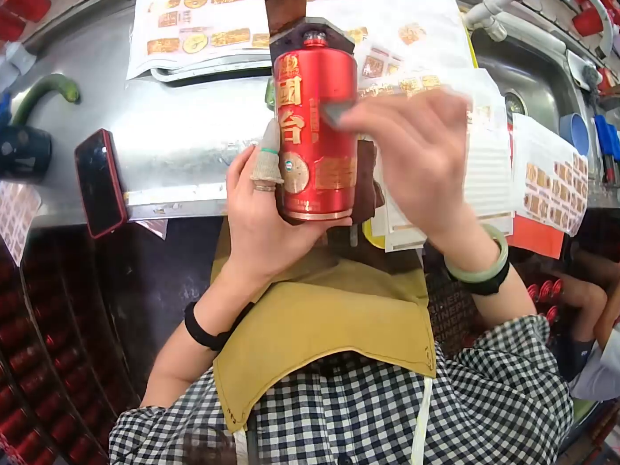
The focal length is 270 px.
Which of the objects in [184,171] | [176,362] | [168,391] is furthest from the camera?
[184,171]

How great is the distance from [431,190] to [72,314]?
4.055ft

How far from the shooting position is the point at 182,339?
0.308 meters

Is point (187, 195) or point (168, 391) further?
point (187, 195)

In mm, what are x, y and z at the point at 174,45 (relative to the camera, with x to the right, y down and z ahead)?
(-210, -294, 312)

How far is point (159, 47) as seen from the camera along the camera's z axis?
306 mm

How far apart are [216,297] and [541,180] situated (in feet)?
1.921

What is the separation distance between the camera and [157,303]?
1017mm

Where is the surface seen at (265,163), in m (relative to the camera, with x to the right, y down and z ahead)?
(-0.040, -0.062, 0.240)

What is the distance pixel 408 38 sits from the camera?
0.336 metres

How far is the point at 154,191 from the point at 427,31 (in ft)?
1.681

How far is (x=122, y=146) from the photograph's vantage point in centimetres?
33.6

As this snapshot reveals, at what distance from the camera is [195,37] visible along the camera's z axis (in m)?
0.317

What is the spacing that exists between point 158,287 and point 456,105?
45.24 inches

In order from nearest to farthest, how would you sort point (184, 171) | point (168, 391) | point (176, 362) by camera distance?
1. point (168, 391)
2. point (176, 362)
3. point (184, 171)

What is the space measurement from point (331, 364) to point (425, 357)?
80 millimetres

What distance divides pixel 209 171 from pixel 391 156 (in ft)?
0.854

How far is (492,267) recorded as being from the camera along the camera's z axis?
0.233m

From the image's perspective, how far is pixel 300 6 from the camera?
200mm

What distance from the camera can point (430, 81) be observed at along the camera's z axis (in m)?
0.348

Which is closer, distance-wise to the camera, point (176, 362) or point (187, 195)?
point (176, 362)

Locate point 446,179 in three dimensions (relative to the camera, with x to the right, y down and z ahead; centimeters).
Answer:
(10.1, -3.8, 18.0)
